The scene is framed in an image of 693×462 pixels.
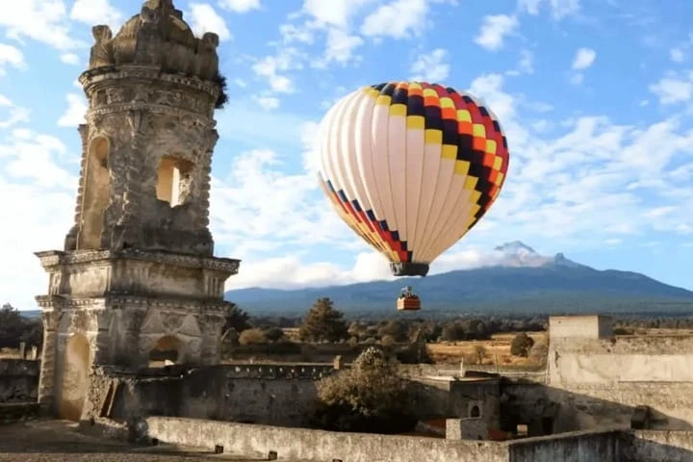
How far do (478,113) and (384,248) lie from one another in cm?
529

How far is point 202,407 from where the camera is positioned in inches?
916

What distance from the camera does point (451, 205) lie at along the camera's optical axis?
85.7 ft

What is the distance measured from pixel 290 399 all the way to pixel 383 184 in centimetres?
729

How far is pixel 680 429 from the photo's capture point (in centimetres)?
2364

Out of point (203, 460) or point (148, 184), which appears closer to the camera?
point (203, 460)

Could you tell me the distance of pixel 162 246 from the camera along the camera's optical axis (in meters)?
25.4

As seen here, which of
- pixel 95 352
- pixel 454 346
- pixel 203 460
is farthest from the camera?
pixel 454 346

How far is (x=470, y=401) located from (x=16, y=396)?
1546cm

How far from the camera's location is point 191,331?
1014 inches

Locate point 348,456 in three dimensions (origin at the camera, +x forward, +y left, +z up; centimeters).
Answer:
(1673, -5, -452)

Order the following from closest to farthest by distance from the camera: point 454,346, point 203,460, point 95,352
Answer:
point 203,460 < point 95,352 < point 454,346

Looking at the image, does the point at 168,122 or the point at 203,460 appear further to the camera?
the point at 168,122

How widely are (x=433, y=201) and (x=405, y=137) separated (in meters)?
2.19

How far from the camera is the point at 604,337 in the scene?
2641 centimetres

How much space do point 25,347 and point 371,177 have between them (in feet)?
80.7

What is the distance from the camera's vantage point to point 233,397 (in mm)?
24547

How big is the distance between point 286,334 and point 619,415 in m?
41.6

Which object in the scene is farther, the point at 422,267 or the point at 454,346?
the point at 454,346

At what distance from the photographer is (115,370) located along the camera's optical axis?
23.1m

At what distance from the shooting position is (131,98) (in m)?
25.7

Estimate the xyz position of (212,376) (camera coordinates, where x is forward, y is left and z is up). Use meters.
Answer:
(23.67, 3.81, -4.13)

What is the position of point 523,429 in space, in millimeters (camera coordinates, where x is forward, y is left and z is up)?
(26891, -5689, -6402)
